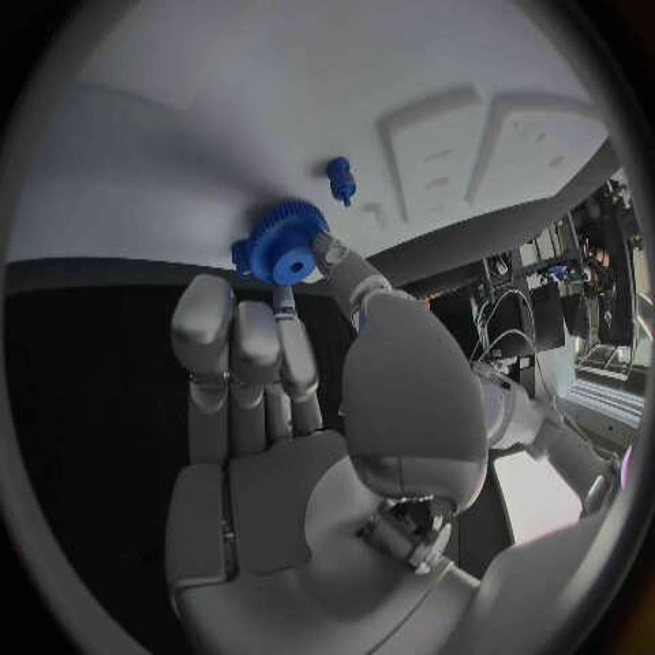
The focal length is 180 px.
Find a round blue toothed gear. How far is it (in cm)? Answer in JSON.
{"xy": [279, 251], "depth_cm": 11.3}
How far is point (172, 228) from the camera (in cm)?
8.7
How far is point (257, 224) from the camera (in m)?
0.108
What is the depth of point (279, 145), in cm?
6.6
